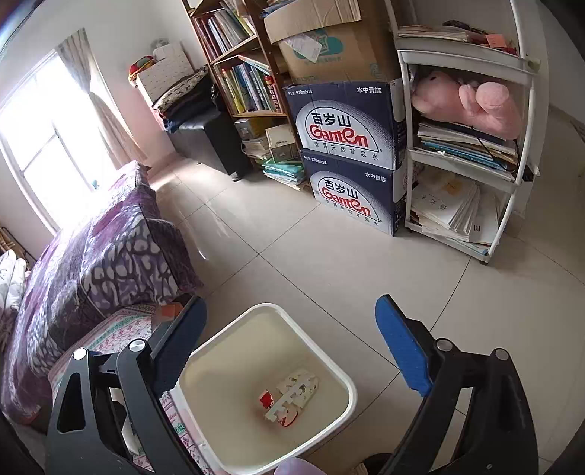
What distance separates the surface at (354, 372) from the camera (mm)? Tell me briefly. Depth: 455 mm.
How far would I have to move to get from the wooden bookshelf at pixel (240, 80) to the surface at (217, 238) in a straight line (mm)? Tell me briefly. Looks like 709 mm.
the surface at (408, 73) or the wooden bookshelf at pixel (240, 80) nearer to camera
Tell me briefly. The surface at (408, 73), by the look of it.
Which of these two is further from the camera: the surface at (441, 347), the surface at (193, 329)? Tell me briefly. The surface at (193, 329), by depth.
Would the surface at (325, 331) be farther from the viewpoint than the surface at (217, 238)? no
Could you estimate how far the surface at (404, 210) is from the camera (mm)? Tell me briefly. Somewhere near 652 mm.
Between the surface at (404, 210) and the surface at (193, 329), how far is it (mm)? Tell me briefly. Just about 696 mm.
